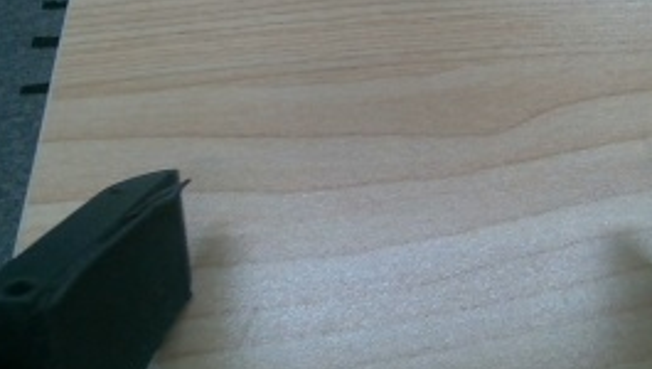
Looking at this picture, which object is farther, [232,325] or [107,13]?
[107,13]

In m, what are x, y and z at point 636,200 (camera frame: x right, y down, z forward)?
(0.062, 0.003, 0.101)

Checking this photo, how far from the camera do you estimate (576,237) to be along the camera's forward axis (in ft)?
0.325

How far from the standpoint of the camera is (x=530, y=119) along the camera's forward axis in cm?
11.1

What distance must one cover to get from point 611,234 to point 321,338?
0.058m

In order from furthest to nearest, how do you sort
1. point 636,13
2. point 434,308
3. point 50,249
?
1. point 636,13
2. point 434,308
3. point 50,249

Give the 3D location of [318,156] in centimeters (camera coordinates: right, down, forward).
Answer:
(-0.1, -0.6, 11.1)

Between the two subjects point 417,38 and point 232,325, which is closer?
point 232,325

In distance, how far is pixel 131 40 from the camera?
0.419 feet

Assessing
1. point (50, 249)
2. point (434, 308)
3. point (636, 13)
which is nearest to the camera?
point (50, 249)

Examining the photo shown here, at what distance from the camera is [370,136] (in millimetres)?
112

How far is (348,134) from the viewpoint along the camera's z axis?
0.113 meters

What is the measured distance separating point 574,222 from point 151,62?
9.8cm

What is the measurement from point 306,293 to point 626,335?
0.189 feet

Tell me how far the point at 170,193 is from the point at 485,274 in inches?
2.25

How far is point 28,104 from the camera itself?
902 millimetres

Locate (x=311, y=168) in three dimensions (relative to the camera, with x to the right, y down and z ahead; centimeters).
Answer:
(-0.3, -0.3, 11.0)

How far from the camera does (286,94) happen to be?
11.8 cm

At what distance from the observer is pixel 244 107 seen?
11.7 cm

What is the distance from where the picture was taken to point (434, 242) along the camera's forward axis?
10.1 centimetres

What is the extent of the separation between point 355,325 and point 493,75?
0.062 metres

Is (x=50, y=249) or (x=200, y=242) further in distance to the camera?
(x=200, y=242)

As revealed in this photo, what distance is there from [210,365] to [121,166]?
0.149 feet
